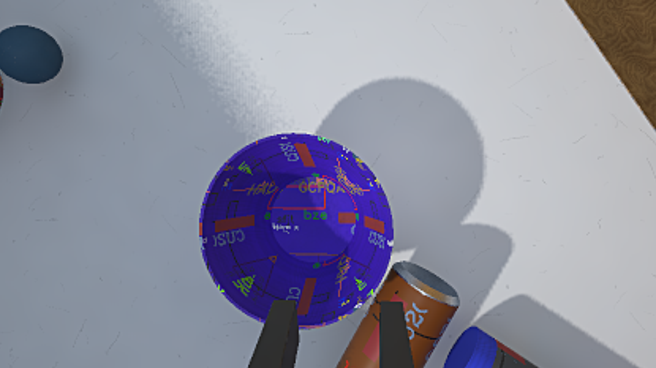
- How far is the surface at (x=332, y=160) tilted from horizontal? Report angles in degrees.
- around 64°
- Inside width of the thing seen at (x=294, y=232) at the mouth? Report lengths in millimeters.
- around 122 millimetres
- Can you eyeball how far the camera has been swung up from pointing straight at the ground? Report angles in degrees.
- around 11°
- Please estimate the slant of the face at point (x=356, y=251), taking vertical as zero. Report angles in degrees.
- around 28°
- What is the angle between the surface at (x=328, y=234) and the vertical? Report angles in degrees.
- around 90°
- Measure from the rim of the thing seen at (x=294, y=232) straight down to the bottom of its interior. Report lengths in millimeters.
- around 57 millimetres
